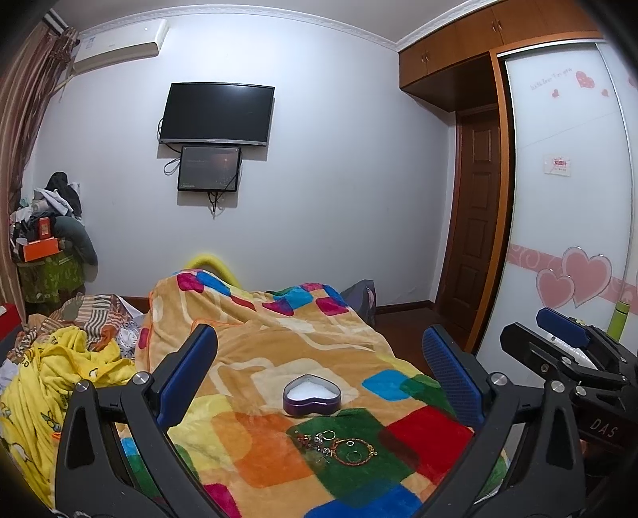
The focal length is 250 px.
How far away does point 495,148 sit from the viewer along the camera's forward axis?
4.858ft

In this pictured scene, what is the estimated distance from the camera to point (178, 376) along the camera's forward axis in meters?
0.07

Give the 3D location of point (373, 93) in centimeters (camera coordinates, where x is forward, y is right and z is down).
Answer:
(161.5, 43.0, -131.2)

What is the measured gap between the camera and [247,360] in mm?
477

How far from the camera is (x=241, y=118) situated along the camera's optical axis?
1.31m

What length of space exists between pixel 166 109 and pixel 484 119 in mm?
2458

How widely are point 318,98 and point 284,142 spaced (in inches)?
17.16

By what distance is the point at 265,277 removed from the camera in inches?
66.33

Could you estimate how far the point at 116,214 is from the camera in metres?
1.21

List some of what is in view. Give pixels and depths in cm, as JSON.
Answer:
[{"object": "TV", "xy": [217, 114], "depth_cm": 124.4}, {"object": "purple heart-shaped tin", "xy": [312, 395], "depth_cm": 38.7}, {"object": "blanket", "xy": [255, 359], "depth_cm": 48.5}]

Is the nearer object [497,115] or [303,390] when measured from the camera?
[303,390]

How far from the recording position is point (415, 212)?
2000 millimetres

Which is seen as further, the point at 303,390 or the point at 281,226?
the point at 281,226

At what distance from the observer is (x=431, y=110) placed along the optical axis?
1.83 m

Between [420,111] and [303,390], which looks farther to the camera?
[420,111]

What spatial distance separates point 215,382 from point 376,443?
0.30m

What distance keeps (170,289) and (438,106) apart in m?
2.52

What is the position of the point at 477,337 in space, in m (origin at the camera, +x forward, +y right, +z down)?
(1.104, 0.881, 0.445)
